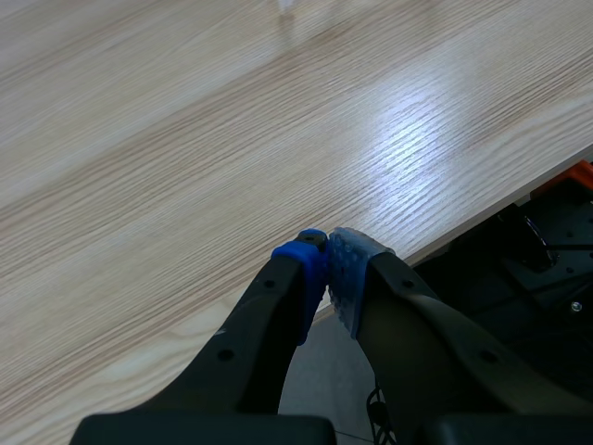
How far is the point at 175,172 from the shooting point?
0.863ft

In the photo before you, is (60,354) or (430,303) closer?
(430,303)

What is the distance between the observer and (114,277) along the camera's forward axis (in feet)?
0.762

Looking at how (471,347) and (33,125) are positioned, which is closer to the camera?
(471,347)

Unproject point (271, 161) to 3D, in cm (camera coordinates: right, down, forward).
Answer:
(-1.9, -4.6, 24.9)

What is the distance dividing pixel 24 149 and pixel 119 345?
0.220 metres

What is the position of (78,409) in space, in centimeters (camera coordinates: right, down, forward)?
(-12.1, 9.8, 19.7)

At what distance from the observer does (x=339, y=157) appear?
0.238 meters

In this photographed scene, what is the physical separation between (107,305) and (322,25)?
0.271m

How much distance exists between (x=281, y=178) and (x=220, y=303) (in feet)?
0.292

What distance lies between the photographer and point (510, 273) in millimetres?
395

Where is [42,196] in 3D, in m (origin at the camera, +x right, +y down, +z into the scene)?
(-0.202, -0.027, 0.282)

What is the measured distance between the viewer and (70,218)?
26.5 cm

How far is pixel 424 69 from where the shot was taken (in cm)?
25.7

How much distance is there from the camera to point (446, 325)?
7.1cm

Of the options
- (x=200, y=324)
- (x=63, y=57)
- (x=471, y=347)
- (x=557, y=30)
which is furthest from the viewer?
(x=63, y=57)

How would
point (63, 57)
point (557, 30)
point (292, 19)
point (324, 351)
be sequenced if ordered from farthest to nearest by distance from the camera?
point (324, 351) > point (63, 57) > point (292, 19) > point (557, 30)

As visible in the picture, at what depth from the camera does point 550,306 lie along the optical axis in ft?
1.208

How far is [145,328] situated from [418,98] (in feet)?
0.747

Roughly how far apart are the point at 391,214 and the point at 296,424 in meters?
0.179

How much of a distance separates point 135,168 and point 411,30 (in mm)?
236

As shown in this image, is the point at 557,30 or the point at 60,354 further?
the point at 557,30

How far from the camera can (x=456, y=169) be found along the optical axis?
21.6cm
